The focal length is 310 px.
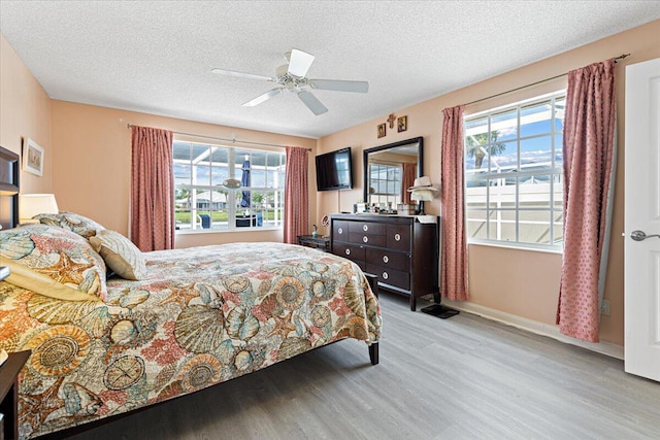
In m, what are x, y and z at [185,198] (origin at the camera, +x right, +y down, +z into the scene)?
(-2.22, -0.33, 4.70)

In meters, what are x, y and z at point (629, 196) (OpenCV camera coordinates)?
(2.10, -0.17, 2.15)

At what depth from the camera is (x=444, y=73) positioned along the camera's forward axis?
3096 mm

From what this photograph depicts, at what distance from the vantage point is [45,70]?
9.79ft

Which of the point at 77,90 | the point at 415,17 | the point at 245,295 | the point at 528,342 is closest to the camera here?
the point at 245,295

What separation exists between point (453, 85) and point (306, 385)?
10.8 ft

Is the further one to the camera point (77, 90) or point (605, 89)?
point (77, 90)

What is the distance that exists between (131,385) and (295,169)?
4438mm

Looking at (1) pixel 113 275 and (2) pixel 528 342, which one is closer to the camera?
(1) pixel 113 275

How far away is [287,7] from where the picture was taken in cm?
206

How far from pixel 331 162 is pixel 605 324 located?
13.2 feet

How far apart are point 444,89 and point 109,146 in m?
4.29

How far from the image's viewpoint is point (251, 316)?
178 cm

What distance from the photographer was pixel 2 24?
2.24 m

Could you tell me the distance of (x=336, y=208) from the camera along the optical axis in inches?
215

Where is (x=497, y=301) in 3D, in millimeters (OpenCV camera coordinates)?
(1746, 849, 3188)

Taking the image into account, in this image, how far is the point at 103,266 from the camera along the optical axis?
1.64 m

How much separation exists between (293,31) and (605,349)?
3.49 meters

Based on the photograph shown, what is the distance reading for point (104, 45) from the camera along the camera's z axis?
2529mm

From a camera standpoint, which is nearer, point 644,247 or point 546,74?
point 644,247

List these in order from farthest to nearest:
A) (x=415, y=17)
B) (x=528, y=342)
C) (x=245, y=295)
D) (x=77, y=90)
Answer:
(x=77, y=90), (x=528, y=342), (x=415, y=17), (x=245, y=295)

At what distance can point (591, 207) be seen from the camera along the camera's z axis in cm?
240

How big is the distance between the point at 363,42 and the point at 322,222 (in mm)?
3613
